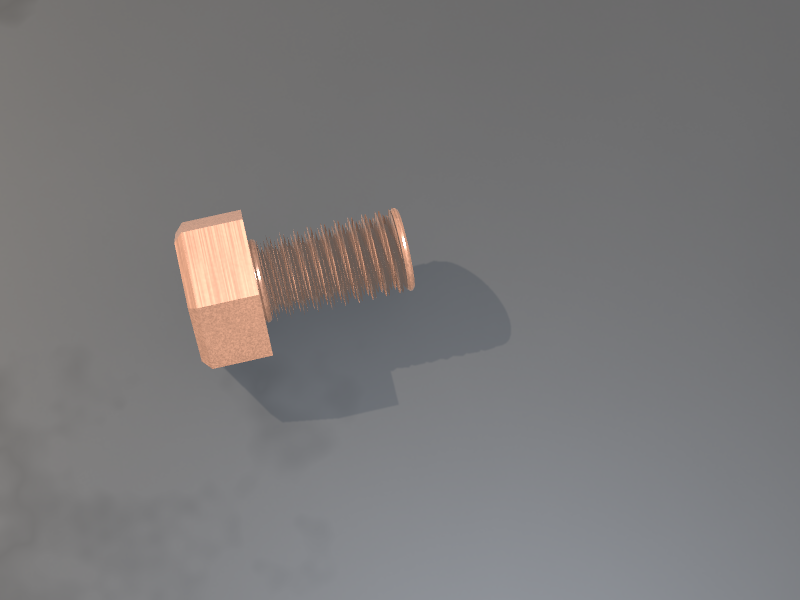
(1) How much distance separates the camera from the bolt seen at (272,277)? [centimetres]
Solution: ~39.6 cm
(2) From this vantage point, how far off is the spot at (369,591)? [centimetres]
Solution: ~39.4 cm
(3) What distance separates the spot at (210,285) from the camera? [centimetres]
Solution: ~38.5 cm
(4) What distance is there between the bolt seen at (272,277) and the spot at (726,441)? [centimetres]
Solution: ~10.9 cm
